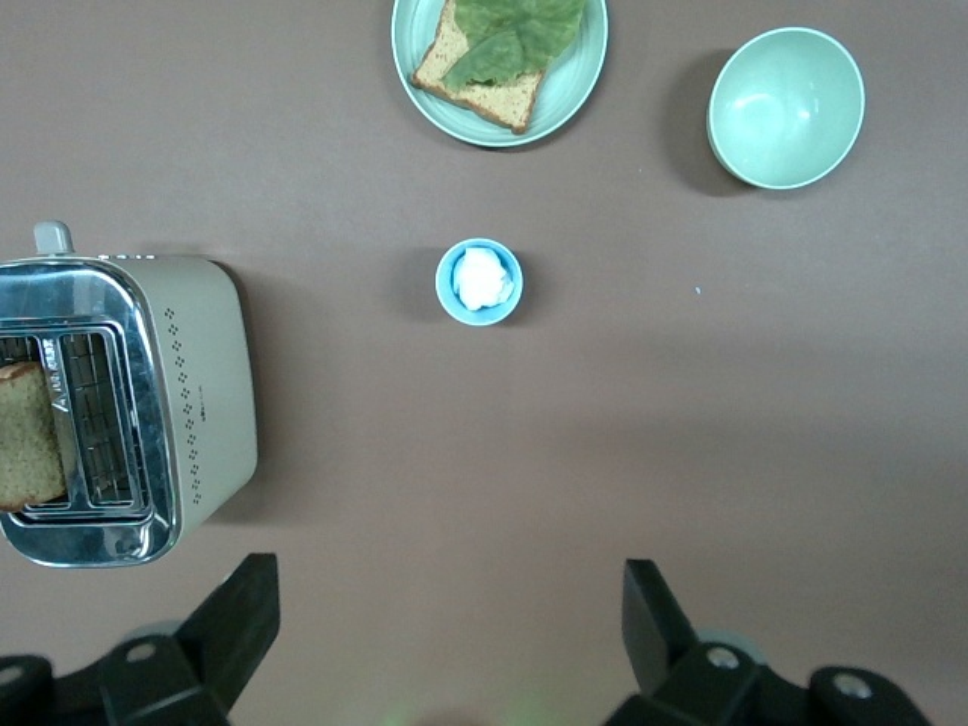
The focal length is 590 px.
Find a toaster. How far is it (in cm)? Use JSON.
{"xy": [136, 336], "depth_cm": 43.9}
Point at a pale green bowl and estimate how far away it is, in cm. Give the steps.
Position in the image: (784, 120)
Opposite edges: (710, 108), (864, 108)
Span in the image = 864 - 710 = 154 px
Real span ~ 13.1 cm
Distance from the camera = focal length * real span / span in the image = 590 * 13.1 / 154 = 50.2 cm
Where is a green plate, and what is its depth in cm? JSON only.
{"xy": [572, 74], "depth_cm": 55.0}
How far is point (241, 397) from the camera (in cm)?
57.9
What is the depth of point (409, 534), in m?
0.66
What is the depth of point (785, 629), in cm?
66.3
